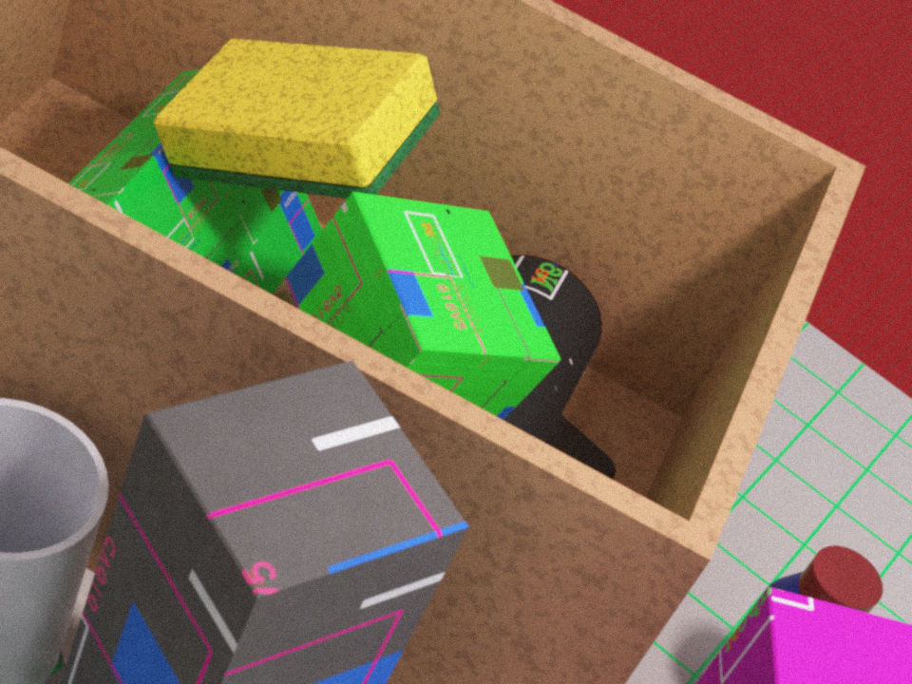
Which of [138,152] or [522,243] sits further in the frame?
[522,243]

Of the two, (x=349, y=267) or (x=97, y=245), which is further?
(x=349, y=267)

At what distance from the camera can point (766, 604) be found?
56.4 centimetres

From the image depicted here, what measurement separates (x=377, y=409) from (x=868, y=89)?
7.767 feet

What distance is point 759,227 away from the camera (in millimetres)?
819

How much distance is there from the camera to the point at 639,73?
0.80m

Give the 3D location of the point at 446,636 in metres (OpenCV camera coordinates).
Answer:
(-0.004, 0.108, 0.673)

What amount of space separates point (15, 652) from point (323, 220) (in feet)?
1.06

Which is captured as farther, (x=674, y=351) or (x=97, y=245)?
(x=674, y=351)

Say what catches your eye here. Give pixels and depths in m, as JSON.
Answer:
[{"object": "sponge", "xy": [299, 118], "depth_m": 0.730}]

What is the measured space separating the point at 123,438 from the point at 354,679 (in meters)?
0.15

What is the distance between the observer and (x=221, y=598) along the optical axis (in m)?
0.52

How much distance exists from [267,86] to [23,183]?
0.524 feet

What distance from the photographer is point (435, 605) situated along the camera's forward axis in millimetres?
665

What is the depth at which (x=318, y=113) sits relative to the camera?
2.393ft

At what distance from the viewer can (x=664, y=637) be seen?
0.80 m

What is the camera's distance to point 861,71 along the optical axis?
2832 millimetres

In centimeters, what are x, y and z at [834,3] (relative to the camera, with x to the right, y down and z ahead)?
(61.0, -54.6, 295.3)
